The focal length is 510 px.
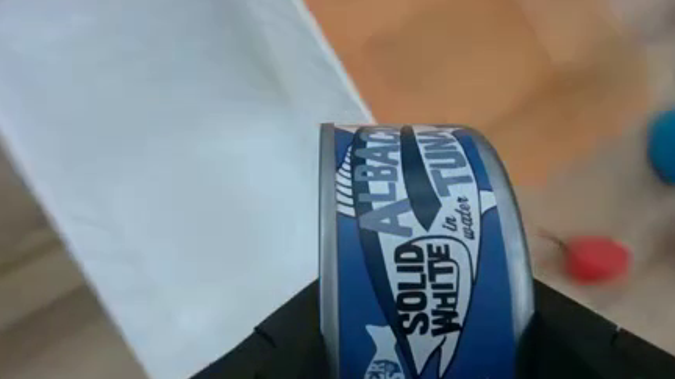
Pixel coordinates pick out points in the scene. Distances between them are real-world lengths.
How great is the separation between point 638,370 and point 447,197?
37 millimetres

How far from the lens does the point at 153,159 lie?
0.335 m

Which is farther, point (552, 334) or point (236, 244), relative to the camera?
point (236, 244)

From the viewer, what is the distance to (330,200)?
85 millimetres

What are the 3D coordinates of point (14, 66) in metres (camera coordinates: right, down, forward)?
(-0.200, -0.077, 0.329)

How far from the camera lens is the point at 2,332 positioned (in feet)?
1.026

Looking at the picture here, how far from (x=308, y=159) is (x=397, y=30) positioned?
0.407 feet

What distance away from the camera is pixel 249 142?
1.135 ft

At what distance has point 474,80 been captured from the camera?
391mm

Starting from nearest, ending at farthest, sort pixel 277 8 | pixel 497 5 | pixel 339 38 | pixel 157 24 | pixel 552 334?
1. pixel 552 334
2. pixel 277 8
3. pixel 157 24
4. pixel 339 38
5. pixel 497 5

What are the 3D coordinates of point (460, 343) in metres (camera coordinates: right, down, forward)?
(0.018, 0.023, 0.074)

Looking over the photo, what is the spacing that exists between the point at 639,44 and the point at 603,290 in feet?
0.722

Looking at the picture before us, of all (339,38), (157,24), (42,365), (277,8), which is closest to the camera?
(277,8)

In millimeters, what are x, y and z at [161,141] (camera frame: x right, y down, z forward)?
(-113, -31, 337)

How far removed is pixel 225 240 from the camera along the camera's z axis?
335 millimetres

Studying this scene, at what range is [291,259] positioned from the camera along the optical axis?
34.1cm

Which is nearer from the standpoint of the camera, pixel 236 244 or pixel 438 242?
pixel 438 242

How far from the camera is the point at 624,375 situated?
59 millimetres

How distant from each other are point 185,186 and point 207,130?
40 millimetres

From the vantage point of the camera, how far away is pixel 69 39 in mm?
337

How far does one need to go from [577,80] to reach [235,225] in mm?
298

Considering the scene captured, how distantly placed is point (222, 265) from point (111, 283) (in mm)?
66

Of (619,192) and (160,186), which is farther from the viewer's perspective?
(619,192)
